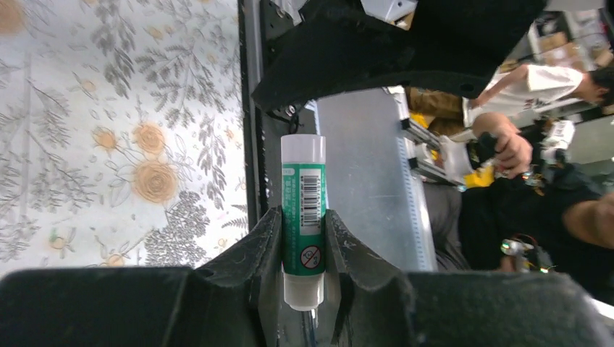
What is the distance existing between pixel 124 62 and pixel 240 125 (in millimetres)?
141

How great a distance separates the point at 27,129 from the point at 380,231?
535mm

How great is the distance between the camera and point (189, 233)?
1.000 feet

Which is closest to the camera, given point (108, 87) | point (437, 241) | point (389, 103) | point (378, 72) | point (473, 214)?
point (378, 72)

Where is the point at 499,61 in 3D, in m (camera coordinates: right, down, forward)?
(0.095, -0.058, 0.154)

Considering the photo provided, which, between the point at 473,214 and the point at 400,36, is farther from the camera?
the point at 473,214

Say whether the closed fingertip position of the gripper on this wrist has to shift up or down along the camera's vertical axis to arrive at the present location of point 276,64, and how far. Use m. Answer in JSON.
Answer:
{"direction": "up", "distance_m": 0.078}

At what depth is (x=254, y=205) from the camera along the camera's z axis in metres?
0.379

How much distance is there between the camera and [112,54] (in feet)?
0.938

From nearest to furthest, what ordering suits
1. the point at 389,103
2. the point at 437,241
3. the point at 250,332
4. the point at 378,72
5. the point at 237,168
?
the point at 250,332 < the point at 378,72 < the point at 237,168 < the point at 389,103 < the point at 437,241

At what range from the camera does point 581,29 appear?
301.6 centimetres

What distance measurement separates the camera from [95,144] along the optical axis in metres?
0.258

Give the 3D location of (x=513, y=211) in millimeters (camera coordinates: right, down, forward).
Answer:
(681, 115, 1024)

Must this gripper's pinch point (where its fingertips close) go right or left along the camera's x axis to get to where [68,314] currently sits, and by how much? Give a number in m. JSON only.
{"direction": "left", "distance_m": 0.022}

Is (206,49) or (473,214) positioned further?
(473,214)

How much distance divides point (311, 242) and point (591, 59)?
3.977m

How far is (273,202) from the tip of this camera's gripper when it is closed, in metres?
0.258

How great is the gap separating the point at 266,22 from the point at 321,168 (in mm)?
406

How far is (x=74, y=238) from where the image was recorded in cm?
23.2

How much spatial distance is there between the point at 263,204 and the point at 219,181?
0.068m

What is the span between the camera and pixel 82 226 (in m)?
0.238

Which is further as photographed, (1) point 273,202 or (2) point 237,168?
(1) point 273,202

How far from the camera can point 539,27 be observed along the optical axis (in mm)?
3321

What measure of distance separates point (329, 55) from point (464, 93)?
7.7cm

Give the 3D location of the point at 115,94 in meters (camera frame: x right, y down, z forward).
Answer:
(-0.175, -0.075, 0.280)

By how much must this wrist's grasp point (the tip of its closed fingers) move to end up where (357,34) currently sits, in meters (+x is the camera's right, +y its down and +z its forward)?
(0.028, -0.094, 0.014)

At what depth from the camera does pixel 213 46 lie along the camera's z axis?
38.6cm
